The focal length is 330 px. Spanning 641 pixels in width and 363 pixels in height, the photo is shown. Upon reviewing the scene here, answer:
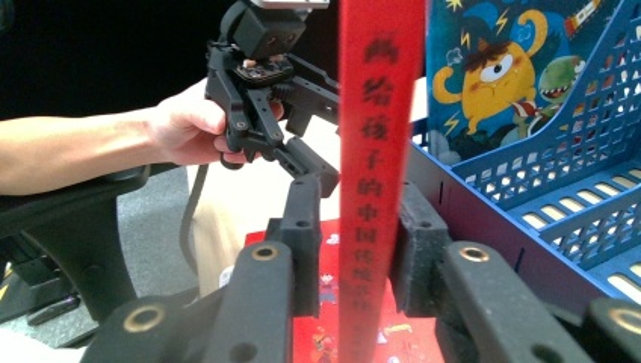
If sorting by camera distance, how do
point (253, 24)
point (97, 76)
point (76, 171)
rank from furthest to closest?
point (97, 76) > point (76, 171) > point (253, 24)

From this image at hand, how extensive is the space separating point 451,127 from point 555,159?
0.101 meters

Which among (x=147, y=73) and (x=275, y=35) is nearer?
(x=275, y=35)

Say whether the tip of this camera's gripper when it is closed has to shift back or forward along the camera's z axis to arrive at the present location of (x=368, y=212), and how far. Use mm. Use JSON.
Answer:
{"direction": "back", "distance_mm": 41}

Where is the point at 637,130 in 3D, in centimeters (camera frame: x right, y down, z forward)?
(33.1, -5.3, 33.9)

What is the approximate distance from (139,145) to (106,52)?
0.444m

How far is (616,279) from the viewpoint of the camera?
0.262 meters

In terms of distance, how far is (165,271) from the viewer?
124.1 cm

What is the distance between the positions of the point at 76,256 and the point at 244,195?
0.230 meters

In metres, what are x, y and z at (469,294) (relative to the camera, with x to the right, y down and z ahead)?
(0.028, 0.021, 0.062)

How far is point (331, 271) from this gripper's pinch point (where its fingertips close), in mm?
187

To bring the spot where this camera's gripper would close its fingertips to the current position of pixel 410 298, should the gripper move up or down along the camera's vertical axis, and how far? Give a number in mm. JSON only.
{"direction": "down", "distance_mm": 21}

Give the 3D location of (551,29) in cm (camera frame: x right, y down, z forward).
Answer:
(22.0, -14.5, 30.9)

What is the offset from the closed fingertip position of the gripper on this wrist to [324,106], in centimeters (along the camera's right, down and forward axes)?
(-0.5, -6.7, 14.3)

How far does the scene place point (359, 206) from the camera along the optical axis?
71mm

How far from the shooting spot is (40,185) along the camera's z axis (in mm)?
337

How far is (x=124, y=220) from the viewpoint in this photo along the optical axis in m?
1.522

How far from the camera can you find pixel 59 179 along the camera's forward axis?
1.097ft

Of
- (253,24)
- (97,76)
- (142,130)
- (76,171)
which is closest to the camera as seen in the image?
(253,24)

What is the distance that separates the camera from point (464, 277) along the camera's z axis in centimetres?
6.5

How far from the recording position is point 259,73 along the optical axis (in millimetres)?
231

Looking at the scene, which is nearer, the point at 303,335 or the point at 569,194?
the point at 303,335

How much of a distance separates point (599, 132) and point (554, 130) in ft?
0.220

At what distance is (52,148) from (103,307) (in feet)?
0.904

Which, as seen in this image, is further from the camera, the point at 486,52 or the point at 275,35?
the point at 486,52

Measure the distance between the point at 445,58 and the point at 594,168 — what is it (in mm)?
210

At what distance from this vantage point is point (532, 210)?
12.78 inches
